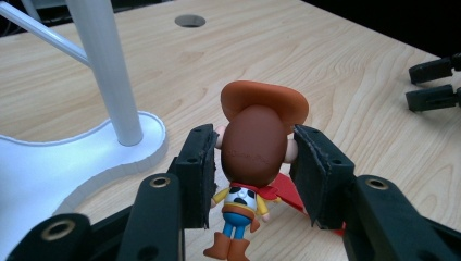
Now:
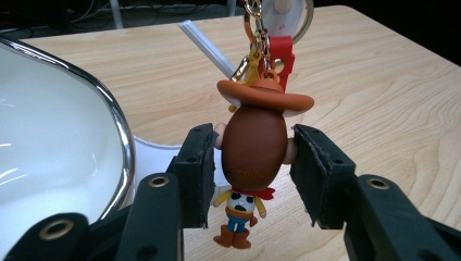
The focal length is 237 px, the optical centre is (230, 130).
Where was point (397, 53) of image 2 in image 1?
[302, 20]
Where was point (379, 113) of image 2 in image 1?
[282, 75]
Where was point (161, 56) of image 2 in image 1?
[57, 57]
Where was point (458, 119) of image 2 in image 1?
[352, 68]
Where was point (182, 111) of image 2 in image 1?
[78, 107]
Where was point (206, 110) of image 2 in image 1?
[105, 102]
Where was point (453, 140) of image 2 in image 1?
[347, 87]
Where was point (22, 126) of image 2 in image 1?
out of view
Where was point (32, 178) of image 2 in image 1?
out of view
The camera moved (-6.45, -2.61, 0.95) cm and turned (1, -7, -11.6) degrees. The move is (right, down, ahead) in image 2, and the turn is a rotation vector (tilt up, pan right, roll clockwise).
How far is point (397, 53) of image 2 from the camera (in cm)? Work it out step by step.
Match in image 1: (302, 20)
Lens distortion: small
Corrected for the turn = (302, 20) rotated by (-1, 7, 11.6) degrees = (356, 40)
Parallax in x = 356 − 397 = -41 px
Pixels from centre = 356 − 230 = 126 px
Depth = (focal length × move right − pixels from centre × move ahead) ÷ parallax = (237 × (-6.45) − 126 × 0.95) ÷ (-41) = (-1528.65 − 119.7) ÷ (-41) = -1648.35 ÷ (-41) = 40.2 cm
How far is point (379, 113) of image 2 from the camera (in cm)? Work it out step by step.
Match in image 1: (282, 75)
Lens distortion: small
Corrected for the turn = (282, 75) rotated by (-1, 7, 11.6) degrees = (323, 92)
Parallax in x = 323 − 379 = -56 px
Pixels from centre = 323 − 230 = 93 px
Depth = (focal length × move right − pixels from centre × move ahead) ÷ parallax = (237 × (-6.45) − 93 × 0.95) ÷ (-56) = (-1528.65 − 88.35) ÷ (-56) = -1617 ÷ (-56) = 28.9 cm
